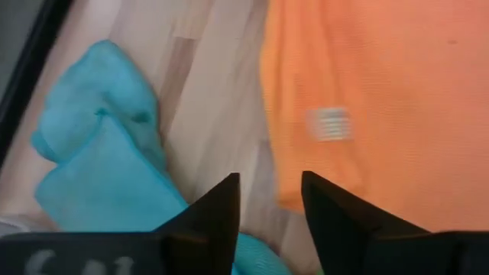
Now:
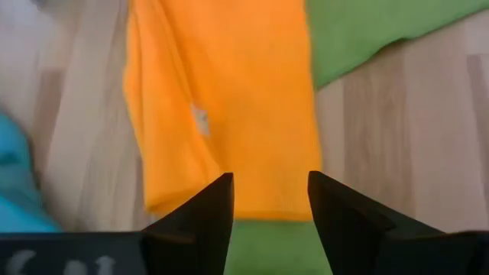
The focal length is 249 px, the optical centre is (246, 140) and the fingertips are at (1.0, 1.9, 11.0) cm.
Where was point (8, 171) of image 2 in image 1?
[143, 129]
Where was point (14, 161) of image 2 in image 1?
[146, 120]
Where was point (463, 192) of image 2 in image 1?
out of view
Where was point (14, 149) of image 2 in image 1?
[147, 108]
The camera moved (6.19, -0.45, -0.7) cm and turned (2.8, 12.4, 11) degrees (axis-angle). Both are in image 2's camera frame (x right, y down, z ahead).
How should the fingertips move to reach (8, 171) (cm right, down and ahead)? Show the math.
Same point in image 1: (143, 129)
Lens distortion: small
With the camera's turn undone = (143, 129) rotated by (-2.8, -12.4, -11) degrees = (74, 169)
Disparity in x = 74 − 8 = 66 px
Pixels from centre = 74 − 246 = -172 px
Depth = (focal length × move right − pixels from centre × move ahead) / disparity = (249 × 6.19 − (-172) × (-0.7)) / 66 = (1541.31 − 120.4) / 66 = 1420.91 / 66 = 21.5 cm
Right of the camera ≈ -20.9 cm
Down from the camera ≈ 2.7 cm
Offset = (right, down, depth) − fingertips = (-20.9, 2.7, 21.5) − (1.0, 1.9, 11.0) = (-21.9, 0.8, 10.5) cm
Between the fingers? no
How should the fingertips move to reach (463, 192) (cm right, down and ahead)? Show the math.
Same point in image 1: out of view, so can't triangulate
Depth by eye ≈ 16.7 cm
Right of the camera ≈ 14.8 cm
Down from the camera ≈ 3.6 cm
Offset = (right, down, depth) − fingertips = (14.8, 3.6, 16.7) − (1.0, 1.9, 11.0) = (13.8, 1.7, 5.7) cm
Between the fingers? no
